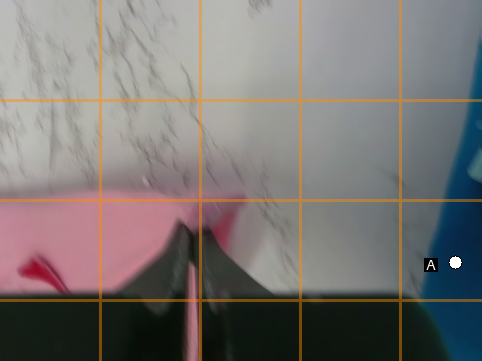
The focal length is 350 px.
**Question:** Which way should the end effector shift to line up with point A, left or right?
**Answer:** That's right.

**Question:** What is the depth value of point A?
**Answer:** Depth: 11.4 cm.

